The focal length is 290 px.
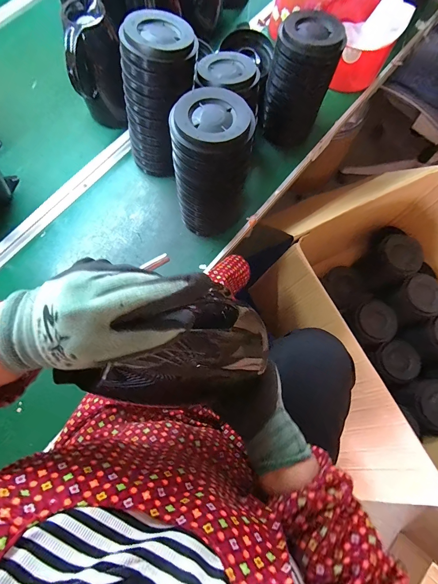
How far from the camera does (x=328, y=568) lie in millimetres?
263

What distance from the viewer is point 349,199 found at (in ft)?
2.345

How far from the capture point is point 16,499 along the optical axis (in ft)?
0.698

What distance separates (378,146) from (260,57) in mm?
1285

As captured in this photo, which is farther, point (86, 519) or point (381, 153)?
point (381, 153)

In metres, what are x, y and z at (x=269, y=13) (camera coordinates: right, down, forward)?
(0.135, -0.750, 0.779)

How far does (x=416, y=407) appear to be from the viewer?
0.774 m

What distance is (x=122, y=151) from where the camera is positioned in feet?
2.184

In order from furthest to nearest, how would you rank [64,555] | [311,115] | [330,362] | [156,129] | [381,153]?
[381,153] > [311,115] > [156,129] > [330,362] > [64,555]

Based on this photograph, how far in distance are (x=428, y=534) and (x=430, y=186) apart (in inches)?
52.48

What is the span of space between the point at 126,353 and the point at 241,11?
1.035 metres

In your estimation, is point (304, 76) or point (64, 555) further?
point (304, 76)

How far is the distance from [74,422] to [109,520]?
0.790 ft

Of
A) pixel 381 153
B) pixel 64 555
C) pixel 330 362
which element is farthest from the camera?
pixel 381 153

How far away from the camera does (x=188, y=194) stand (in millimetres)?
531

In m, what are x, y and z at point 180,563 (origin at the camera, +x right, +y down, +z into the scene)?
(-0.027, 0.192, 0.204)

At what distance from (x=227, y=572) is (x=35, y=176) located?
78.0 centimetres

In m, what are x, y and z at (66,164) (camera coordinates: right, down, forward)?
(-0.361, -0.301, 0.683)

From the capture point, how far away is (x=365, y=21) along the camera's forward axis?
69.8 centimetres

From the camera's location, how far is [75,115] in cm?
71.3

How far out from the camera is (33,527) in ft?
0.657

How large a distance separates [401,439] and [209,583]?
1.716ft

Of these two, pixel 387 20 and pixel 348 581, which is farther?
pixel 387 20
